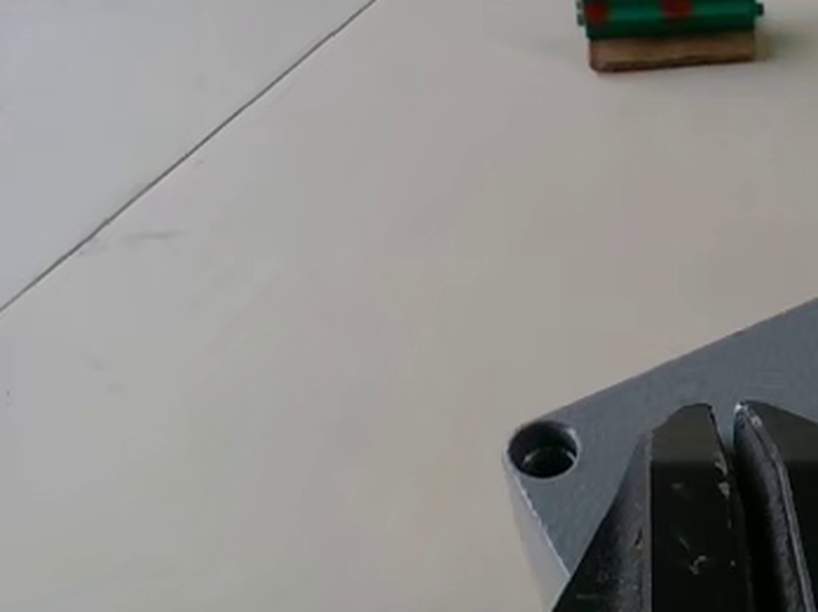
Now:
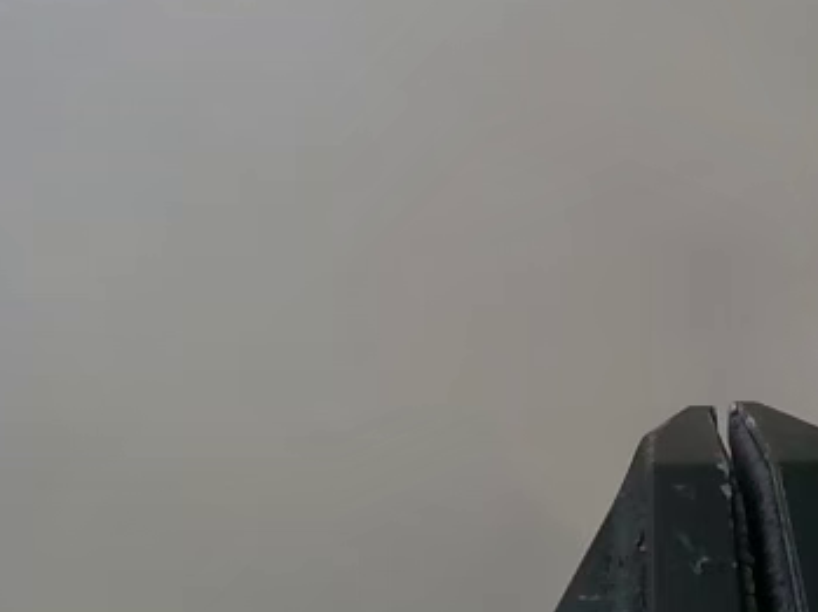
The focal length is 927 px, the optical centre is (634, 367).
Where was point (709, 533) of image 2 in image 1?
on the gripper
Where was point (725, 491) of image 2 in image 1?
on the gripper
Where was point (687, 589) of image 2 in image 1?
on the gripper
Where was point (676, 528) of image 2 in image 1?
on the gripper
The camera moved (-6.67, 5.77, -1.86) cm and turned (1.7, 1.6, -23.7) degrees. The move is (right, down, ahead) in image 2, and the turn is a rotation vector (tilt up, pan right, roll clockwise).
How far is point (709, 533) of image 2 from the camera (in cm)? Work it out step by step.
In image 1: it moves with the camera, so can't triangulate
Depth by eye ≈ 7.1 cm
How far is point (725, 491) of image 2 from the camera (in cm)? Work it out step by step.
In image 1: it moves with the camera, so can't triangulate
Depth by eye ≈ 7.5 cm
